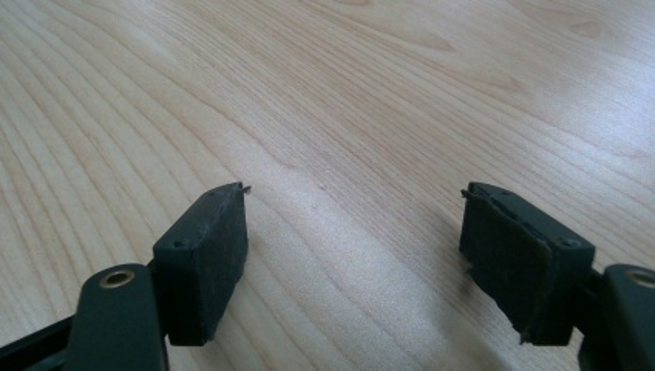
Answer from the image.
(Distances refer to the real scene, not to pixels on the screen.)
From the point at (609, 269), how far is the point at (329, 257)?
6.7 cm
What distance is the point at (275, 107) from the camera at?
13.6 cm
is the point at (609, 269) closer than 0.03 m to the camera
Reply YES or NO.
NO
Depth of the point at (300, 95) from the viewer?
13.9 cm
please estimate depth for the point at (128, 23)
16.3 cm
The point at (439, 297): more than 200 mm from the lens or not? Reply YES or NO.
NO
